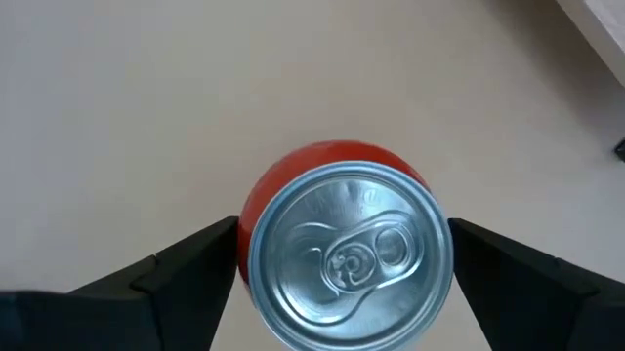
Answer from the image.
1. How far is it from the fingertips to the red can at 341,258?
Approximately 0.022m.
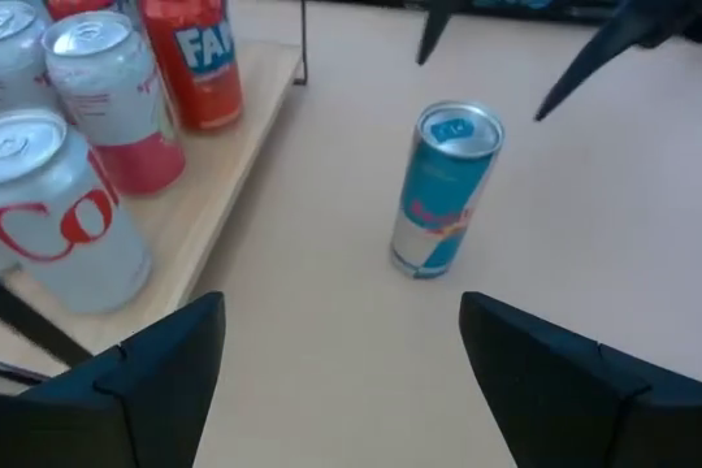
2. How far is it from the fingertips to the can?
Approximately 0.180m.
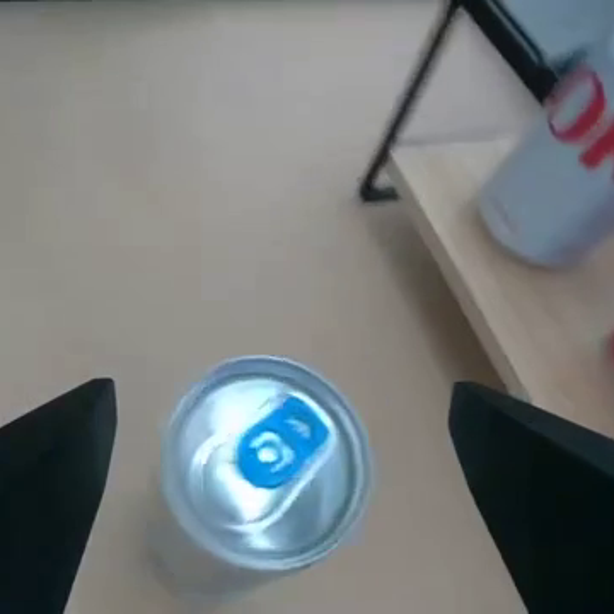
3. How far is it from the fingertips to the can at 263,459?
Approximately 0.034m.
